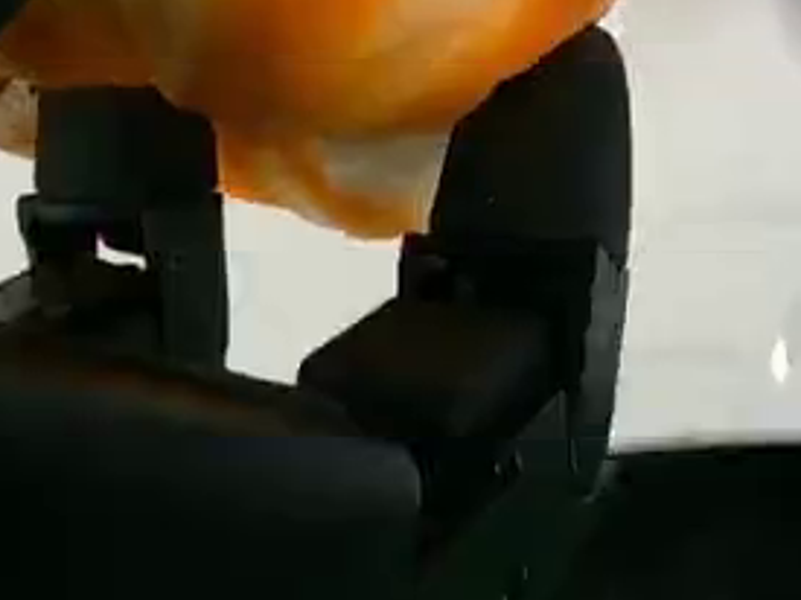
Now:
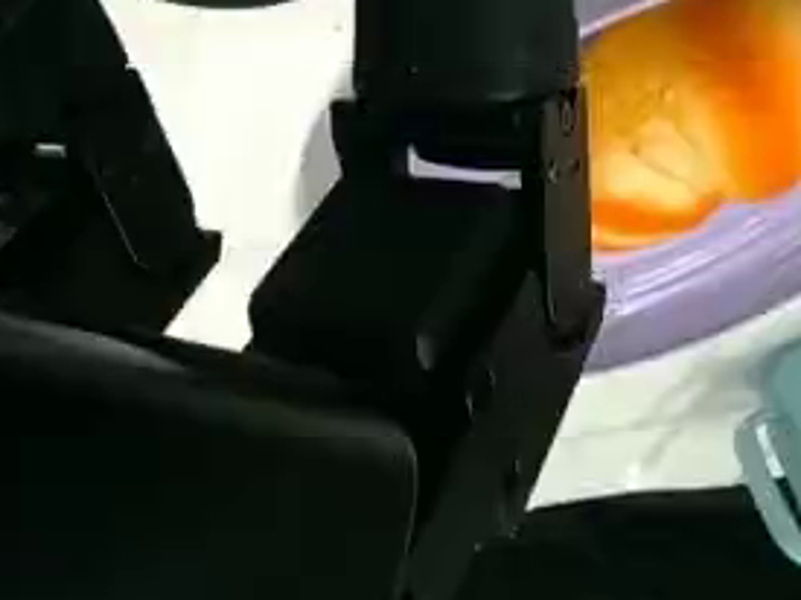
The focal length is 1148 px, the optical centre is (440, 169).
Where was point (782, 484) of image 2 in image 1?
out of view
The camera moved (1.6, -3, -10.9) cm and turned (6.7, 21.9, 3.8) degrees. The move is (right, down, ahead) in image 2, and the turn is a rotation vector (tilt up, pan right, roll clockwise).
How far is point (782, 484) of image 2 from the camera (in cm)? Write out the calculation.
Match in image 1: out of view, so can't triangulate
Estimated depth ≈ 48.8 cm
